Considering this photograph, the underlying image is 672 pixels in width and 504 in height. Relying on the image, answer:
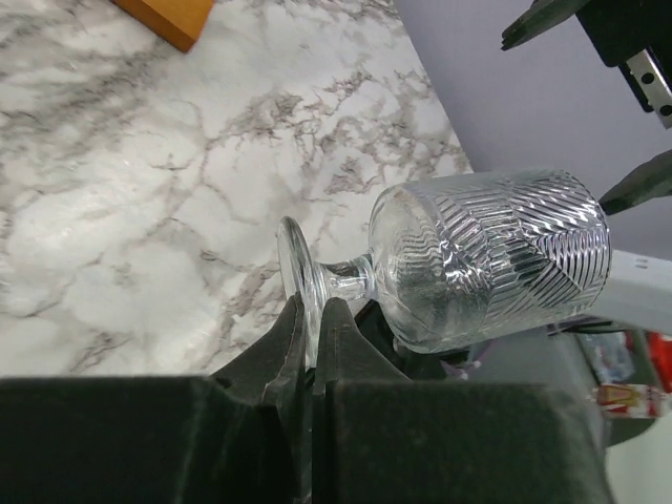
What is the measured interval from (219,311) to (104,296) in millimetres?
78

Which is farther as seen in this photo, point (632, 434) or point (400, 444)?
point (632, 434)

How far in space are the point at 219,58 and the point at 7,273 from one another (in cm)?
23.8

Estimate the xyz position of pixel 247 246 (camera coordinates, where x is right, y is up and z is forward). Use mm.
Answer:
(-73, 9, 330)

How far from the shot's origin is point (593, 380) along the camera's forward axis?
0.830 meters

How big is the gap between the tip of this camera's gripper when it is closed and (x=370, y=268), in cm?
2.4

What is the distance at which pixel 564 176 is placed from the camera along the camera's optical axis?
157 millimetres

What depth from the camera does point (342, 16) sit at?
50.2 cm

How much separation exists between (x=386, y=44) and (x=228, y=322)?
45.1 cm

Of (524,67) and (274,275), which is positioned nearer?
(274,275)

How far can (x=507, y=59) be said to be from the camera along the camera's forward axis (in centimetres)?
58.9

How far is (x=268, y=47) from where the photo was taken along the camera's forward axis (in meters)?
0.398

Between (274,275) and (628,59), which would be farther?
(274,275)

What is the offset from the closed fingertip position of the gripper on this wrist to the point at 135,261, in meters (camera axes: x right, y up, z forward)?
(-0.126, 0.016, 0.118)

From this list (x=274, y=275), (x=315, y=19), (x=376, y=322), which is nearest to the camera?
(x=274, y=275)

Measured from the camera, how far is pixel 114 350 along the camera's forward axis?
0.247 m

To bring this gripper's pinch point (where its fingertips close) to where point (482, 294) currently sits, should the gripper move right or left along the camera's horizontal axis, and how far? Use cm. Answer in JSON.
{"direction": "right", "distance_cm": 5.4}

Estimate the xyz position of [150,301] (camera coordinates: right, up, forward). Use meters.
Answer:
(-0.123, -0.029, 0.268)

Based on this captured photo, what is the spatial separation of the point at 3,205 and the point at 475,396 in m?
0.278

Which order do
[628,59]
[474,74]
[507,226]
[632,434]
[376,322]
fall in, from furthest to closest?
[632,434]
[474,74]
[376,322]
[628,59]
[507,226]

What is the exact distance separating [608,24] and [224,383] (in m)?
0.259

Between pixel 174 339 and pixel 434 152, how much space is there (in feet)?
1.459

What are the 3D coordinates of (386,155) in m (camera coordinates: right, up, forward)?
(0.058, 0.122, 0.498)

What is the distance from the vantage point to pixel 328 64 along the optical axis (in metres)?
0.459

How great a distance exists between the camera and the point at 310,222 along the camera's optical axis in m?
0.384

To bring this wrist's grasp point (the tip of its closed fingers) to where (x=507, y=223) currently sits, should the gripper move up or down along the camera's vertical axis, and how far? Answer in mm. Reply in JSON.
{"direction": "up", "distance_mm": 30}

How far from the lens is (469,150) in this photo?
2.244 feet
